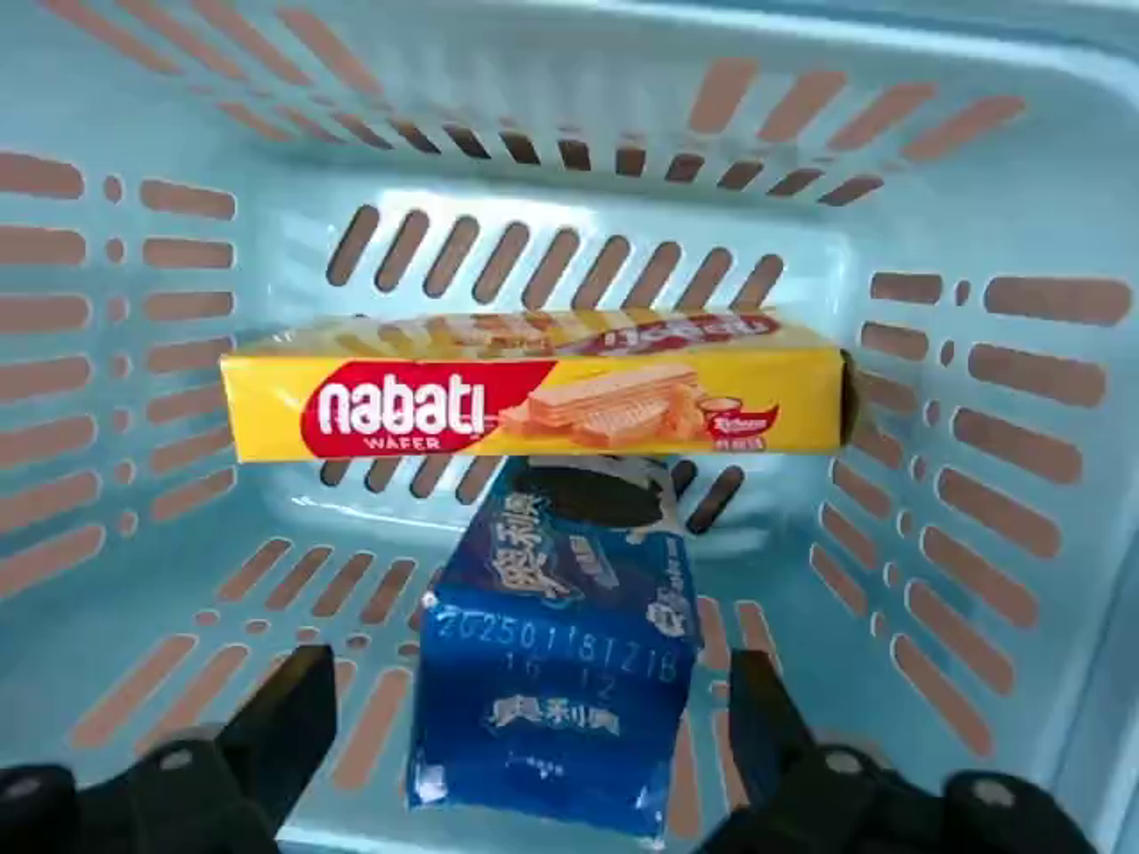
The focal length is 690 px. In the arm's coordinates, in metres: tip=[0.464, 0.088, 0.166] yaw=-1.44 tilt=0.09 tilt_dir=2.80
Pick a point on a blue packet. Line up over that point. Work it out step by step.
Blue packet: pixel (556, 687)
Going straight down, the gripper lands at: (536, 660)
Gap right in the image ≈ 0.005 m
Gap up in the image ≈ -0.002 m
Image right, in the arm's axes = (cos(yaw), sin(yaw)) = (cos(-1.44), sin(-1.44)) = (0.130, -0.991)
Image up, in the arm's axes = (-sin(yaw), cos(yaw)) = (0.991, 0.130)
Move = gap right × image right + gap up × image up = 0.005 × (0.130, -0.991) + (-0.002) × (0.991, 0.130) = (-0.001, -0.005) m
Goal = tip + move = (0.464, 0.088) + (-0.001, -0.005) = (0.463, 0.083) m
Length of the move = √((-0.001)² + (-0.005)²) = 0.005 m
Lined up already (within 0.02 m)? 0.005 < 0.02, so yes
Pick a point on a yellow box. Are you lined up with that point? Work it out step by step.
Yellow box: pixel (534, 406)
Going straight down, the gripper lands at: (536, 660)
Gap right in the image ≈ -0.007 m
Gap up in the image ≈ 0.047 m
Image right, in the arm's axes = (cos(yaw), sin(yaw)) = (cos(-1.44), sin(-1.44)) = (0.130, -0.991)
Image up, in the arm's axes = (-sin(yaw), cos(yaw)) = (0.991, 0.130)
Move = gap right × image right + gap up × image up = -0.007 × (0.130, -0.991) + 0.047 × (0.991, 0.130) = (0.046, 0.013) m
Goal = tip + move = (0.464, 0.088) + (0.046, 0.013) = (0.510, 0.101) m
Length of the move = √(0.046² + 0.013²) = 0.048 m
Lined up (within 0.02 m)? 0.048 ≥ 0.02, so no
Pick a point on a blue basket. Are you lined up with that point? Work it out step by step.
Blue basket: pixel (961, 443)
Going straight down, the gripper lands at: (536, 660)
Gap right in the image ≈ 0.121 m
Gap up in the image ≈ 0.038 m
Image right, in the arm's axes = (cos(yaw), sin(yaw)) = (cos(-1.44), sin(-1.44)) = (0.130, -0.991)
Image up, in the arm's axes = (-sin(yaw), cos(yaw)) = (0.991, 0.130)
Move = gap right × image right + gap up × image up = 0.121 × (0.130, -0.991) + 0.038 × (0.991, 0.130) = (0.053, -0.115) m
Goal = tip + move = (0.464, 0.088) + (0.053, -0.115) = (0.517, -0.027) m
Length of the move = √(0.053² + (-0.115)²) = 0.127 m
Lined up (within 0.02 m)? 0.127 ≥ 0.02, so no
